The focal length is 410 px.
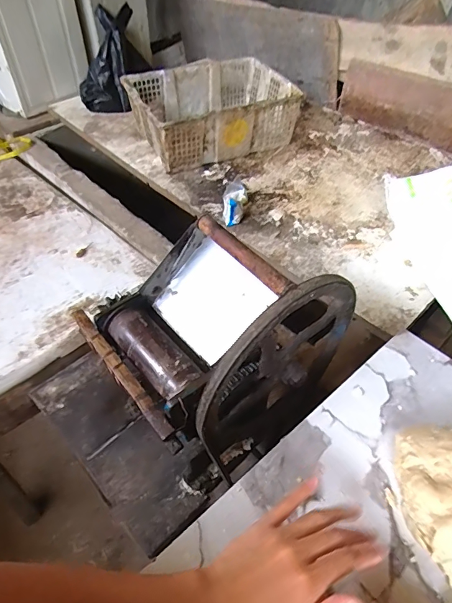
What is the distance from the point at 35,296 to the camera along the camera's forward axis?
3.015 feet

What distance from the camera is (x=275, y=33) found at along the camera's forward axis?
4.931 ft

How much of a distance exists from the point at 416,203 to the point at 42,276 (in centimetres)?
88.1

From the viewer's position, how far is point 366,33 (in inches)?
50.49

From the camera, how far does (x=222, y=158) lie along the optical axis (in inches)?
49.31

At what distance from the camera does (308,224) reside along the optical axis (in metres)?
1.056

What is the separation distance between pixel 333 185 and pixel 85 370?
0.840 metres

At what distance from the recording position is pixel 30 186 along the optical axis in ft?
3.952

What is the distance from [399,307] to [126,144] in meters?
0.978

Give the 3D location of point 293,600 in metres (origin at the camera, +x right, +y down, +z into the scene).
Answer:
(0.048, 0.211, 0.297)

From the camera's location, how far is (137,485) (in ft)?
2.102

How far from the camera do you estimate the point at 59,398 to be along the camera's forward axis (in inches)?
29.06

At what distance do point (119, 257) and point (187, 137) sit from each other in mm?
400

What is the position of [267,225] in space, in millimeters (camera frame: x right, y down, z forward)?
(107, -194, 1053)

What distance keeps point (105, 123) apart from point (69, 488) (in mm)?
1188

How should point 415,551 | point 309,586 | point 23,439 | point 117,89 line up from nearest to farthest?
point 309,586
point 415,551
point 23,439
point 117,89

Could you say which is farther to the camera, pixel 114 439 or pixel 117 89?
pixel 117 89

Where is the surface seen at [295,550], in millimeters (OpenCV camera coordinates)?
(53, 189, 319)

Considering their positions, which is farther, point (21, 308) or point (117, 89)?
point (117, 89)

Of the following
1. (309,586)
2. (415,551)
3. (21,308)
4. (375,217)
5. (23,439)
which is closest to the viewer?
(309,586)

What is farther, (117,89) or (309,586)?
(117,89)

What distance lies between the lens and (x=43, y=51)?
161.8 cm

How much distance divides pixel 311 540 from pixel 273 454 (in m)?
0.118
